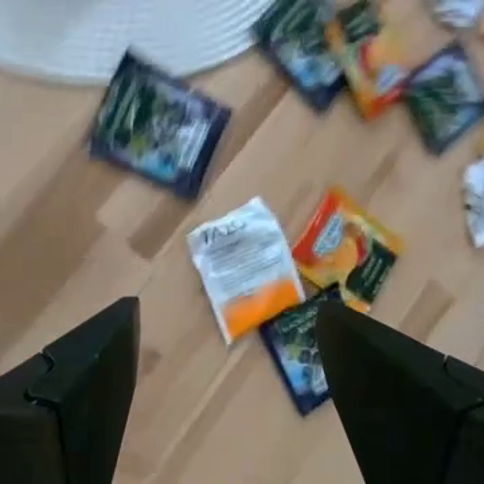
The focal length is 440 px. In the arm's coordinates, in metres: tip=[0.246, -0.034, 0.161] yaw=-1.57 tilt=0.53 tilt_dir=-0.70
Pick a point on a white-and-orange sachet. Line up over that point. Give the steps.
White-and-orange sachet: at (239, 268)
Going straight down, the gripper lands at: (121, 289)
Error right in the picture: about 0.075 m
Error up in the picture: about 0.012 m
Picture right, in the arm's axes = (cos(yaw), sin(yaw)) = (cos(-1.57), sin(-1.57)) = (0.001, -1.000)
Picture up, in the arm's axes = (-sin(yaw), cos(yaw)) = (1.000, 0.001)
Move = error right * picture right + error up * picture up = 0.075 * (0.001, -1.000) + 0.012 * (1.000, 0.001) = (0.012, -0.075) m
Target = tip + move = (0.246, -0.034) + (0.012, -0.075) = (0.258, -0.109) m
Length of the move = sqrt(0.012^2 + (-0.075)^2) = 0.076 m
Lined up before moving (within 0.02 m)? 0.076 >= 0.02, so no
